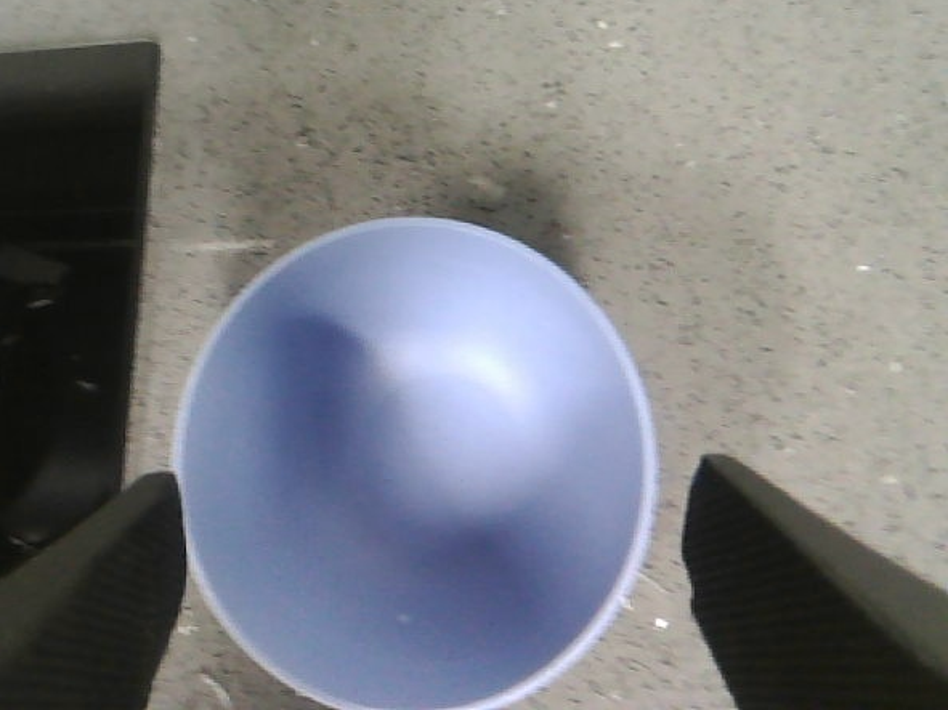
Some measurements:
The separation between the fingertips and the light blue bowl at (414, 465) measures 19 centimetres.
